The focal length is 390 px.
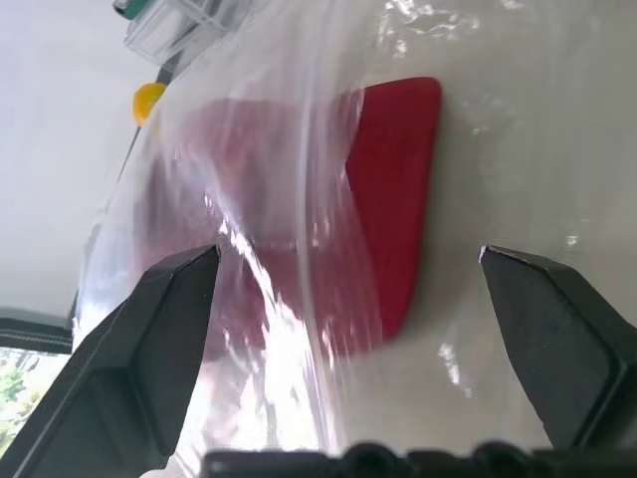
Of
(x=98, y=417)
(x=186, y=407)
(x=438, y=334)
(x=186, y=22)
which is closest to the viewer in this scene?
(x=98, y=417)

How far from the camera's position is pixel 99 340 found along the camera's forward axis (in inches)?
2.51

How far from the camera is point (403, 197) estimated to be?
5.66 inches

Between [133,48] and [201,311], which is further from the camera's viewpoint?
[133,48]

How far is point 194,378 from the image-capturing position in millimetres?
87

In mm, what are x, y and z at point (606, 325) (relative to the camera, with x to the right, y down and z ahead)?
(49, 14, 66)

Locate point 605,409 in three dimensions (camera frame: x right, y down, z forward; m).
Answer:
(0.047, 0.028, 0.063)

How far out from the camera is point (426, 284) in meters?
0.14

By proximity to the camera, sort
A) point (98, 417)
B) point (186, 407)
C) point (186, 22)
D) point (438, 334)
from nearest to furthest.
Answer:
1. point (98, 417)
2. point (186, 407)
3. point (438, 334)
4. point (186, 22)

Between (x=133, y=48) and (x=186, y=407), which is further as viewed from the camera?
(x=133, y=48)

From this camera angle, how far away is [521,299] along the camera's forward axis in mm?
86

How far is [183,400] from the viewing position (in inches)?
3.13

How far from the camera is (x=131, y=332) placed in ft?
0.21

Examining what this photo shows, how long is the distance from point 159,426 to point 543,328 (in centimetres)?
7.5

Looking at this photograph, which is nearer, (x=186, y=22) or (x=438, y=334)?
(x=438, y=334)

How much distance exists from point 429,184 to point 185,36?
0.46 meters

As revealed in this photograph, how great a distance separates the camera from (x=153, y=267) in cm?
8.0

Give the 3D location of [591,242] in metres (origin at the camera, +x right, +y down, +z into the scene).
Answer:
(0.080, 0.000, 0.113)

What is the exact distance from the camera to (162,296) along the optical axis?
7.0cm

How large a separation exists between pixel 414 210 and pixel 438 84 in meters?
0.06

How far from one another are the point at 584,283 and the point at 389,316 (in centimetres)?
6.7
